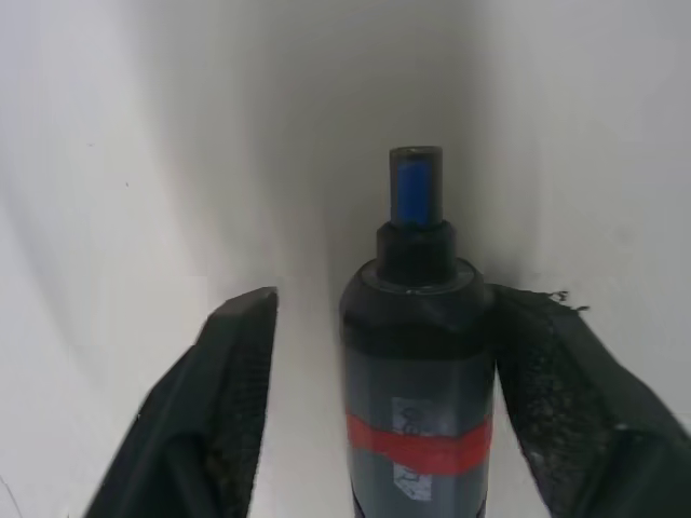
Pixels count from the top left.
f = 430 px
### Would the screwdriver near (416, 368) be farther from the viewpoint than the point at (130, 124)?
No

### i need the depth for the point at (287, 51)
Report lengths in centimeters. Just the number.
9

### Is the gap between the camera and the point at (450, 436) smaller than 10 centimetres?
Yes

